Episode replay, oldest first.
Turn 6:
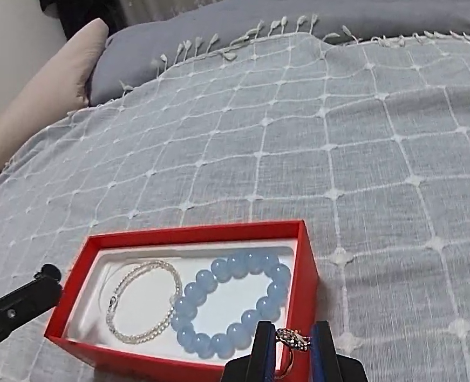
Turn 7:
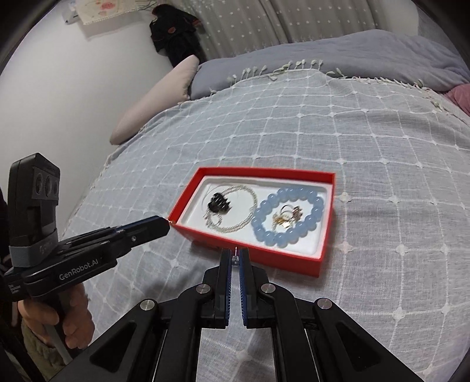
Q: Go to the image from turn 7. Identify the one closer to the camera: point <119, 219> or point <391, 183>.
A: point <391, 183>
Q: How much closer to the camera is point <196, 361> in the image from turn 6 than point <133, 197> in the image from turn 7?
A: 24.5 centimeters
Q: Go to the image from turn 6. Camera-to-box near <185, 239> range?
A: 22.6 centimeters
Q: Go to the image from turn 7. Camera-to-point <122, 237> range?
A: 11.8 centimeters
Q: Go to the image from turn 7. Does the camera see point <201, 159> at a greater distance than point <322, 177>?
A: yes
